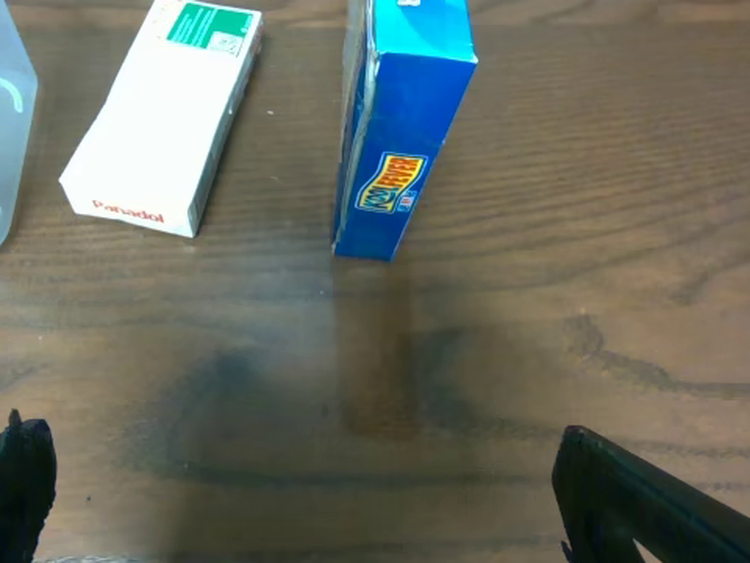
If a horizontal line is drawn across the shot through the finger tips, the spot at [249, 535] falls below it.
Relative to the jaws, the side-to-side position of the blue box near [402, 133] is 2.7cm right.
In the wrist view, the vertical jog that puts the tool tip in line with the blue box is 4.9cm up.
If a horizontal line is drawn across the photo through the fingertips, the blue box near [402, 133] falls above it.
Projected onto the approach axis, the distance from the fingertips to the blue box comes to 7.5cm.
